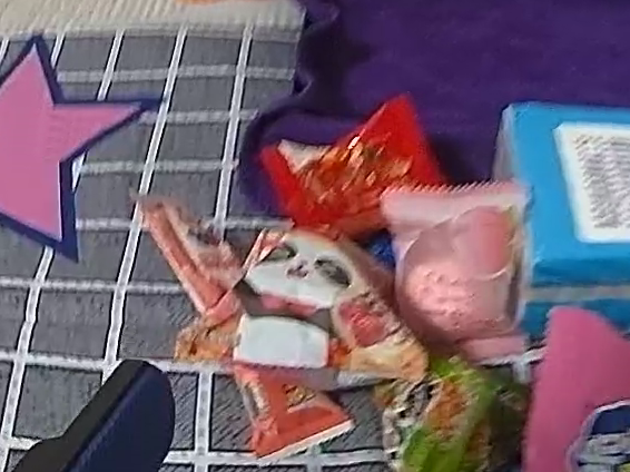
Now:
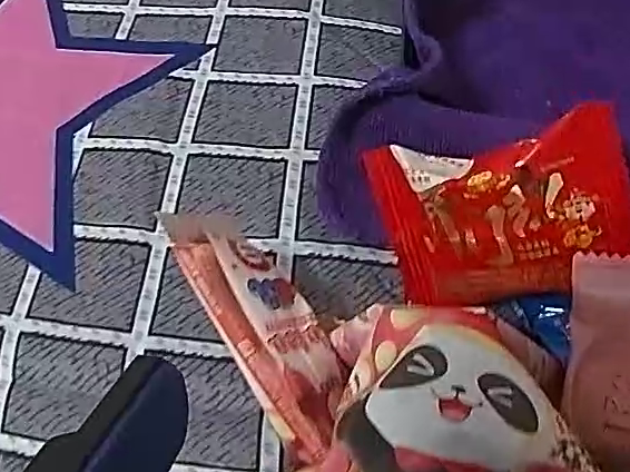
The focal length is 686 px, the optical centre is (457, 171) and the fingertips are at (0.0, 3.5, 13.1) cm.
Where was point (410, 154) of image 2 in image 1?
[293, 147]
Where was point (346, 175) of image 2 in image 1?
[256, 170]
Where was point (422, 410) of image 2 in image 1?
[278, 274]
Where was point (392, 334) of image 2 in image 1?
[268, 242]
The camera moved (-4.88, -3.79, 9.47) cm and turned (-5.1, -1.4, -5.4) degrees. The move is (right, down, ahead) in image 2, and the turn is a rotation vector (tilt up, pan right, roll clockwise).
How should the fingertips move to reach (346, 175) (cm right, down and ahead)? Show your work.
In image 1: (256, 170)
Lens distortion: small
With the camera's turn undone = (256, 170) rotated by (5.1, 1.4, 5.4) degrees = (277, 91)
Disparity in y = 91 - 175 = -84 px
Pixels from centre = 91 - 171 = -80 px
Depth = (focal length * move down - pixels from centre * move ahead) / disparity = (686 * (-3.79) - (-80) * 9.47) / (-84) = (-2599.94 - (-757.6)) / (-84) = -1842.34 / (-84) = 21.9 cm
Right of the camera = (x - centre x) * depth / focal length = (346 - 457) * 21.9 / 686 = -3.5 cm
Down from the camera = (y - centre y) * depth / focal length = (175 - 171) * 21.9 / 686 = 0.1 cm
From the fingertips = (right, down, depth) - fingertips = (-3.5, 0.1, 21.9) - (0.0, 3.5, 13.1) = (-3.5, -3.4, 8.8) cm
Between the fingers? no
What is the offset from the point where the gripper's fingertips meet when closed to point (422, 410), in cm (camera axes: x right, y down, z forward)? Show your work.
In image 1: (278, 274)
Lens distortion: small
With the camera's turn undone = (278, 274) rotated by (5.1, 1.4, 5.4) degrees = (291, 196)
Disparity in y = 196 - 410 = -214 px
Pixels from centre = 196 - 171 = 25 px
Depth = (focal length * move down - pixels from centre * move ahead) / disparity = (686 * (-3.79) - 25 * 9.47) / (-214) = (-2599.94 - 236.75) / (-214) = -2836.69 / (-214) = 13.3 cm
Right of the camera ≈ -0.7 cm
Down from the camera ≈ 4.8 cm
From the fingertips = (right, down, depth) - fingertips = (-0.7, 4.8, 13.3) - (0.0, 3.5, 13.1) = (-0.7, 1.3, 0.2) cm
Between the fingers? maybe
